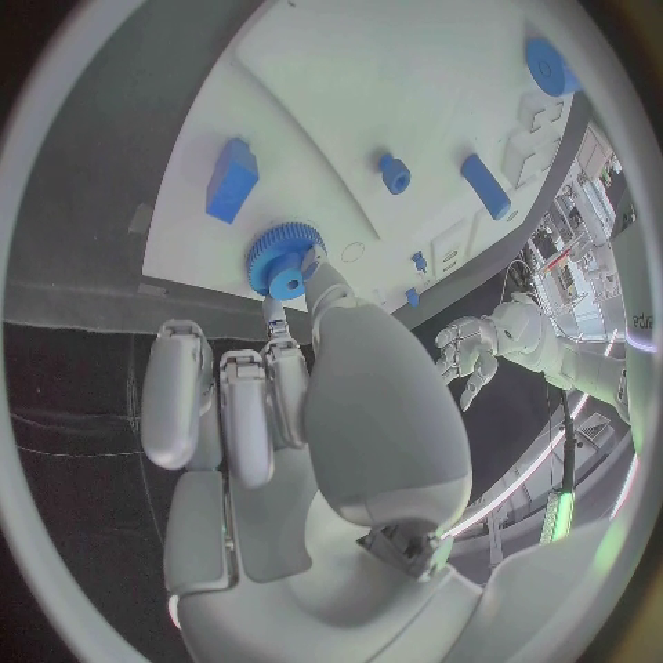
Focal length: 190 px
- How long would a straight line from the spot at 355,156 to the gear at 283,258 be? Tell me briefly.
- The gear at 283,258 lies at a distance from the spot at 355,156 of about 6.8 centimeters.
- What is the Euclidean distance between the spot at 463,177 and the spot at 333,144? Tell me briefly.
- The spot at 463,177 and the spot at 333,144 are 10.3 centimeters apart.
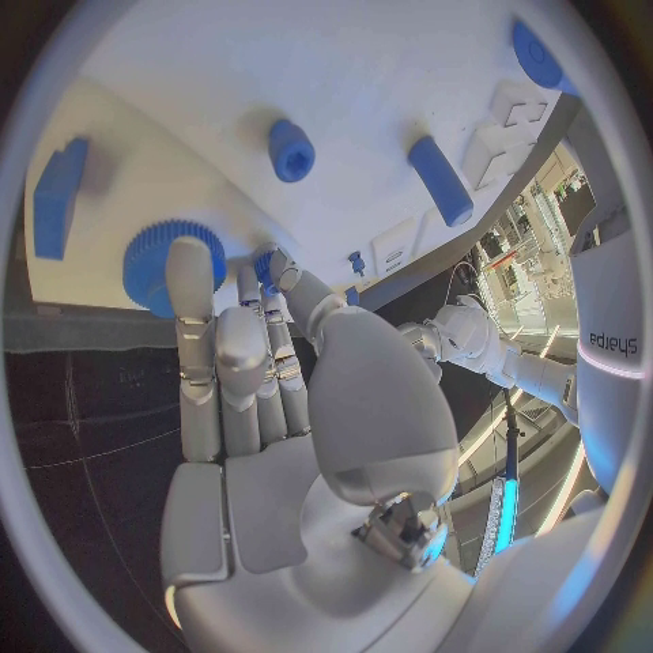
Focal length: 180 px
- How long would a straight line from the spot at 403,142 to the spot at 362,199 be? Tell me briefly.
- The spot at 362,199 lies at a distance from the spot at 403,142 of about 3.5 centimeters.
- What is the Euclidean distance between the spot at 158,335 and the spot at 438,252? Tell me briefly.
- The spot at 158,335 and the spot at 438,252 are 48.1 centimeters apart.
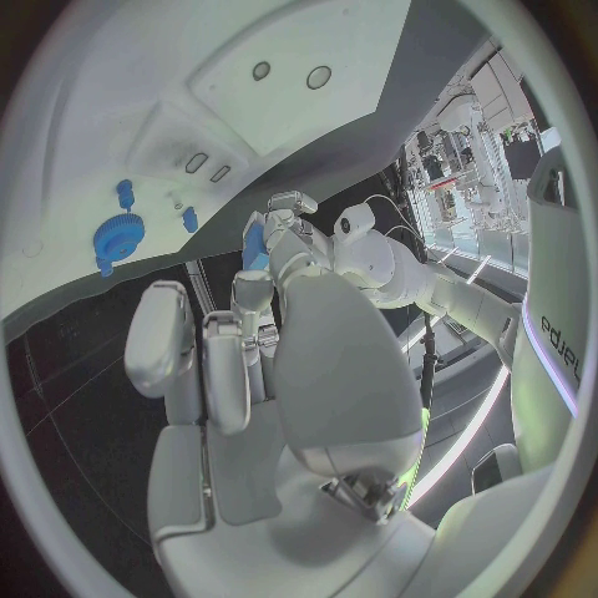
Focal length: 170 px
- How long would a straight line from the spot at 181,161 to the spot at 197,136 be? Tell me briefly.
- The spot at 197,136 lies at a distance from the spot at 181,161 of about 2.4 centimeters.
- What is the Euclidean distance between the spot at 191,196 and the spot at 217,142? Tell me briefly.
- The spot at 191,196 and the spot at 217,142 are 8.2 centimeters apart.
